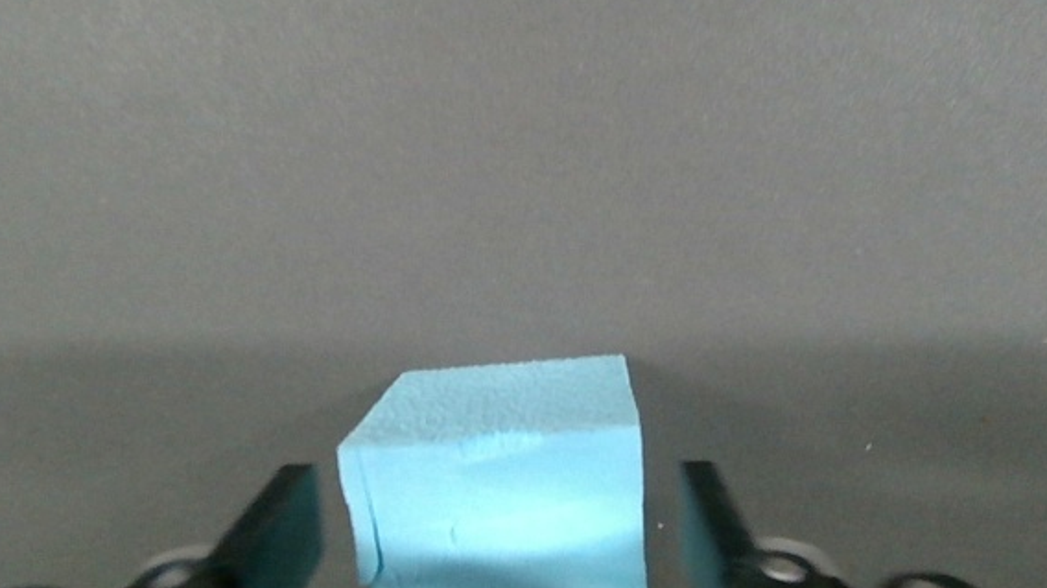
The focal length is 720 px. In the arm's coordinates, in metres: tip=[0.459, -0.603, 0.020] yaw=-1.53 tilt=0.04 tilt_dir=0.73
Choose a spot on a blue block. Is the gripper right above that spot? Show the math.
Blue block: at (493, 478)
Spot straight below the gripper: (501, 517)
Error right in the image ≈ 0.002 m
Error up in the image ≈ 0.018 m
Image right, in the arm's axes = (cos(yaw), sin(yaw)) = (cos(-1.53), sin(-1.53)) = (0.041, -0.999)
Image up, in the arm's axes = (-sin(yaw), cos(yaw)) = (0.999, 0.041)
Move = error right × image right + error up × image up = 0.002 × (0.041, -0.999) + 0.018 × (0.999, 0.041) = (0.018, -0.001) m
Goal = tip + move = (0.459, -0.603) + (0.018, -0.001) = (0.477, -0.604) m
Distance to move = √(0.018² + (-0.001)²) = 0.018 m
Lined up (within 0.02 m)? 0.018 < 0.02, so yes
